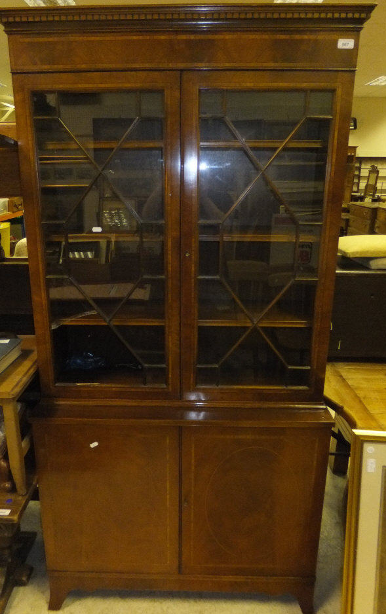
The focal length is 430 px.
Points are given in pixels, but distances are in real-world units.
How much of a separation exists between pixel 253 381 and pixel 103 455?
24.1 inches

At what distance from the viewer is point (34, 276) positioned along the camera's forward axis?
1.43 metres

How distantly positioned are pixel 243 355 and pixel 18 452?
2.84 feet

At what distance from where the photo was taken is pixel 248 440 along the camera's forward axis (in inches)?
60.1

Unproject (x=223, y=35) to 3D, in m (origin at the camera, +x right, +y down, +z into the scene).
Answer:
(0.09, -0.79, 1.24)

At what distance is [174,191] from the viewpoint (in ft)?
4.43

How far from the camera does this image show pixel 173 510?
5.27 ft

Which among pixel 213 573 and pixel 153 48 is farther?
pixel 213 573

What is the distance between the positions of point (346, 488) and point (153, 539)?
1083 millimetres

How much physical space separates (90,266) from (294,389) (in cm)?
85

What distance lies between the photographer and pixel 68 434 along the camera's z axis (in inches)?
60.3

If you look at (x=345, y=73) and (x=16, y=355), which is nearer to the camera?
(x=345, y=73)

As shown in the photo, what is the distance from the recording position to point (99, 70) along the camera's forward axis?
1276 millimetres

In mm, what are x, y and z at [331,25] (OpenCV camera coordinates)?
(397, -805, 1223)

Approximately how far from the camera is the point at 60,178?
4.63 feet

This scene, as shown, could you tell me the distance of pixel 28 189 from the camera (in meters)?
1.36

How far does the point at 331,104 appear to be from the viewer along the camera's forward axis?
1.29m

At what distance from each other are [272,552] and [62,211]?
1478mm

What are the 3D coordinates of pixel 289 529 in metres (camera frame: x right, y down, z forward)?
(0.36, 0.84, 1.60)

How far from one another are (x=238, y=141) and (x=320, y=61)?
1.04 ft

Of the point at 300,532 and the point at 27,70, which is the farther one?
the point at 300,532
